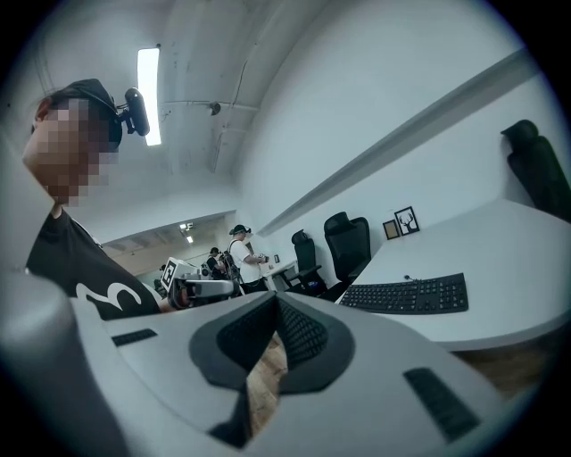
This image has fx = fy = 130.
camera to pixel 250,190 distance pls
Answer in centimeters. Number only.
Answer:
244.6
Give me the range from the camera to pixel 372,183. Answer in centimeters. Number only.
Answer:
100.2
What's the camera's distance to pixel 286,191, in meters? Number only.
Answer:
1.673
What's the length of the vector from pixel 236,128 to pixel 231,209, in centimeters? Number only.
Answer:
156.2
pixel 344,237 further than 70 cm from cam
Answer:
Yes
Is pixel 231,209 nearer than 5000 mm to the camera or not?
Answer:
Yes
